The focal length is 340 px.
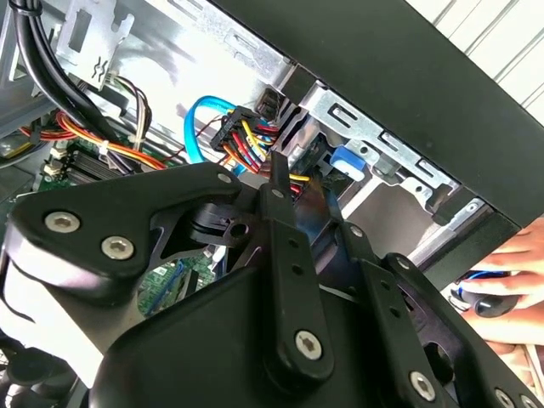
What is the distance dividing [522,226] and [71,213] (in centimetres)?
18.0

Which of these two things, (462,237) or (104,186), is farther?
(462,237)

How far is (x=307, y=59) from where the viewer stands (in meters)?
0.119

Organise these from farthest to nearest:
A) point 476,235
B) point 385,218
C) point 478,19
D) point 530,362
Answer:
point 530,362, point 478,19, point 385,218, point 476,235

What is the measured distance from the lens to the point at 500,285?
0.350m

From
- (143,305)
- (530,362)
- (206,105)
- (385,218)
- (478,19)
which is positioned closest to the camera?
(206,105)

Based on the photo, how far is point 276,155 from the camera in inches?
5.79

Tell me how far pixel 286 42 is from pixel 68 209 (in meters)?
0.087

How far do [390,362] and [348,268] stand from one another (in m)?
0.038

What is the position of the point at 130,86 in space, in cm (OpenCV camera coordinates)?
(-10.5, -8.6, 24.9)

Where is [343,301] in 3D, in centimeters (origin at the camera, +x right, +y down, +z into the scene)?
(2.0, 2.7, 9.1)

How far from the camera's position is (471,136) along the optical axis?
13.3cm

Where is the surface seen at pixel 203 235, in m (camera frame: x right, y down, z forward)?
(-0.022, 0.011, 0.109)

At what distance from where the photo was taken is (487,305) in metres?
0.369

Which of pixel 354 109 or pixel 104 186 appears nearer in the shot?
pixel 104 186

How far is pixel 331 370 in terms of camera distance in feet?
0.203

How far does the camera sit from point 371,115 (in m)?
0.129

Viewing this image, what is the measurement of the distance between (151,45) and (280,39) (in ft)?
0.664

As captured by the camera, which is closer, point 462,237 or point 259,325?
point 259,325

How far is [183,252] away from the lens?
0.354 feet

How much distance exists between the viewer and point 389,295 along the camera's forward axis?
90mm

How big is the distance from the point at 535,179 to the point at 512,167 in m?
0.014

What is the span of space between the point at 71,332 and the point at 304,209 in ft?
0.343
